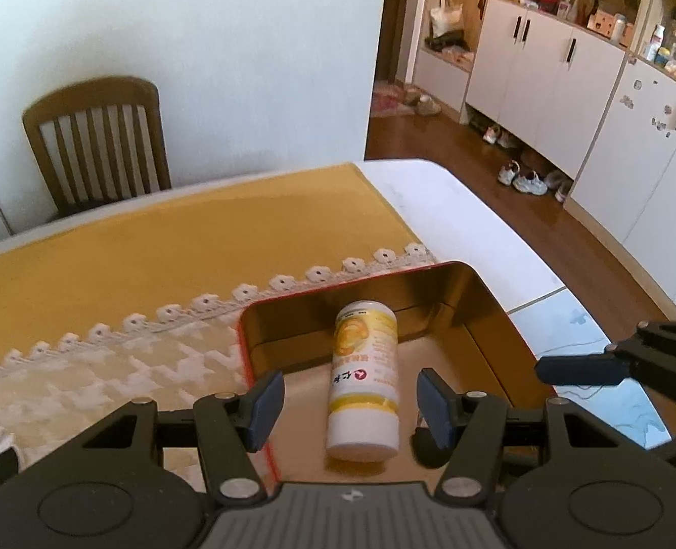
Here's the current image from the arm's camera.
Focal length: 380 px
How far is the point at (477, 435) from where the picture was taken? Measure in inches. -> Roughly 3.0 inches.
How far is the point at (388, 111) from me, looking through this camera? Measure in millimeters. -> Looks like 2472 millimeters.
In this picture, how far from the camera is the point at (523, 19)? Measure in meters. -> Maybe 1.597 meters.
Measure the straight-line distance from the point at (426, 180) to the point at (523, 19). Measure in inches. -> Close to 77.2 inches.
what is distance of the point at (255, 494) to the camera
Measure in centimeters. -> I'd say 5.8 centimeters.
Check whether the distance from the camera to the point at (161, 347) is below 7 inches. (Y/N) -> N.
